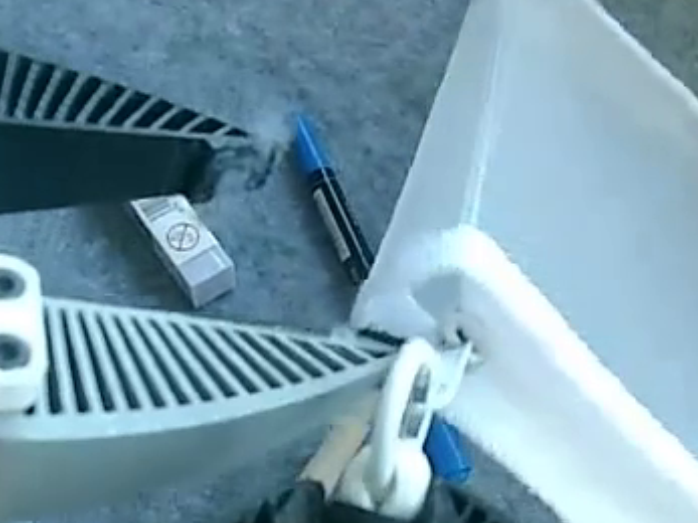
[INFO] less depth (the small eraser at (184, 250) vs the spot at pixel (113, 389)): the spot at pixel (113, 389)
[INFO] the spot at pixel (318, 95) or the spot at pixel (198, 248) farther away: the spot at pixel (318, 95)
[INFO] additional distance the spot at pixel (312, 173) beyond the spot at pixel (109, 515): 5.3 centimeters
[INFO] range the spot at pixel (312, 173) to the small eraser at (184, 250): 5.3 centimeters
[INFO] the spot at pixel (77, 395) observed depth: 11.4 centimeters
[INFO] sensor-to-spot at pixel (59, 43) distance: 34.5 centimeters
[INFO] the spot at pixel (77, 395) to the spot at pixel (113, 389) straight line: 0.5 centimeters
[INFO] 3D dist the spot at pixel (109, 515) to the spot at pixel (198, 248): 8.6 centimeters
